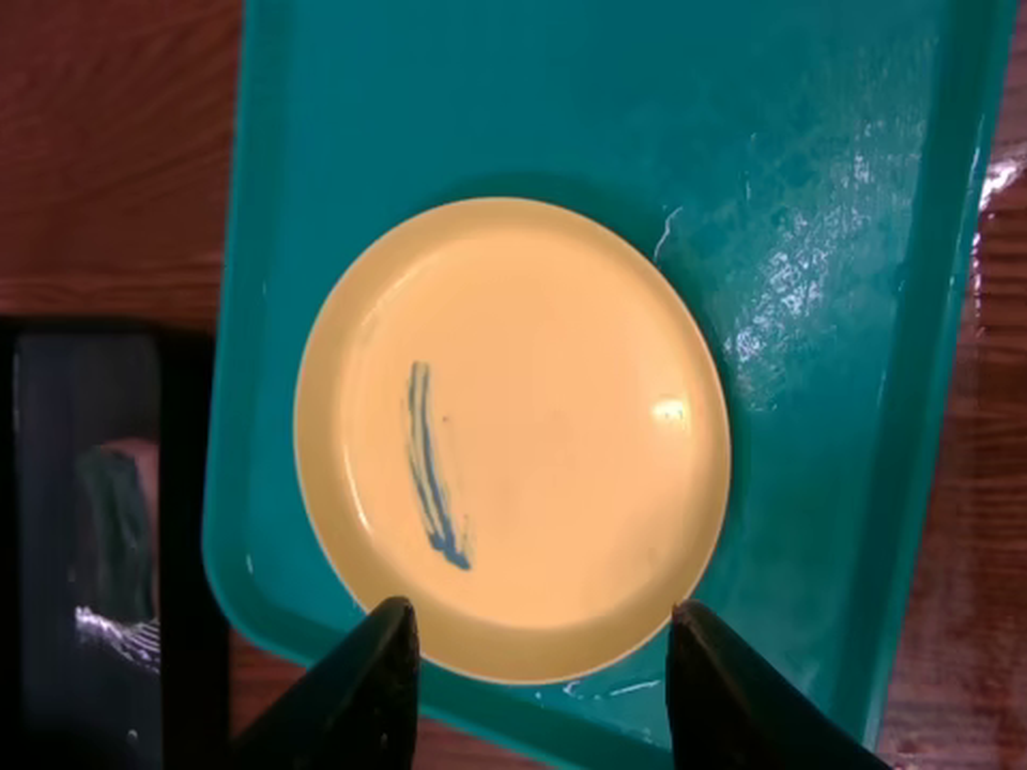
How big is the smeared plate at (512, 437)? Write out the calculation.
True size ~ 18.9 cm
Opposite edges: (512, 197), (512, 683)
Apparent size = 683 - 197 = 486 px
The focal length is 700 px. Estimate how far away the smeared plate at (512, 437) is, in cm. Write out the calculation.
Distance = focal length * true size / apparent size = 700 * 18.9 / 486 = 27.2 cm
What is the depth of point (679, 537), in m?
0.254
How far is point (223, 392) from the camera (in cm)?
33.2
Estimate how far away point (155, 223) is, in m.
0.364
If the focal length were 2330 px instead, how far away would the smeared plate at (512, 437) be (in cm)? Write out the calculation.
Distance = focal length * true size / apparent size = 2330 * 18.9 / 486 = 90.6 cm
